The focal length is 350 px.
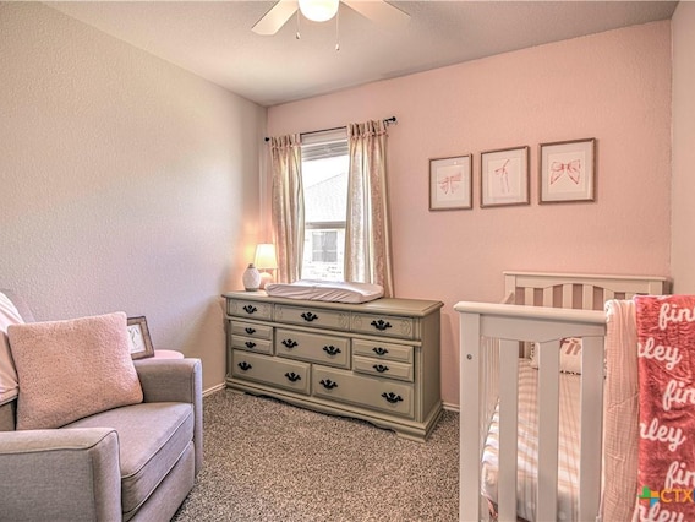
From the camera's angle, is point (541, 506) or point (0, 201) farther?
point (0, 201)

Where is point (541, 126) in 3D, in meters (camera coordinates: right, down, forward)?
(1.27, -0.88, 2.27)

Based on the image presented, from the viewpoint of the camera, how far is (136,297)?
92.7 inches

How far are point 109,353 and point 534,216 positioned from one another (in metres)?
2.54

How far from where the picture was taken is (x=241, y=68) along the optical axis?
257cm

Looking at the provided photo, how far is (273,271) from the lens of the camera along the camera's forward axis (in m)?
3.30

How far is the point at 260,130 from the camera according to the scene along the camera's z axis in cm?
329

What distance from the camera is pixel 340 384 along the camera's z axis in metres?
2.43

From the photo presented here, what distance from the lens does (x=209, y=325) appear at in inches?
114

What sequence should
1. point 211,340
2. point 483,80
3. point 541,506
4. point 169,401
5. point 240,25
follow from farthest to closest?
point 211,340
point 483,80
point 240,25
point 169,401
point 541,506

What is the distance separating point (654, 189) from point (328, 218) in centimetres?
224

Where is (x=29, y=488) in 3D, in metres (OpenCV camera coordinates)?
(-0.92, 0.66, 1.02)

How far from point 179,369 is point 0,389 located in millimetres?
625

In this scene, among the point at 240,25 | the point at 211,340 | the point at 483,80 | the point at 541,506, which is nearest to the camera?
the point at 541,506

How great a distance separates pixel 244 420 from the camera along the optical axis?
239 cm

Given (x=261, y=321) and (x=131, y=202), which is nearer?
(x=131, y=202)

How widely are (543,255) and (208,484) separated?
7.74 ft

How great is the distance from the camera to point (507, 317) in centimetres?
97

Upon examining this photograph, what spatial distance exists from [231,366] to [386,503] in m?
1.77

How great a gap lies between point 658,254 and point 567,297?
53cm

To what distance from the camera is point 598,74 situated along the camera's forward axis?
212cm

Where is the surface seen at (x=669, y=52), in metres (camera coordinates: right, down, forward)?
(1.81, -1.17, 1.94)

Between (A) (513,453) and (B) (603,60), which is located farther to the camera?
(B) (603,60)
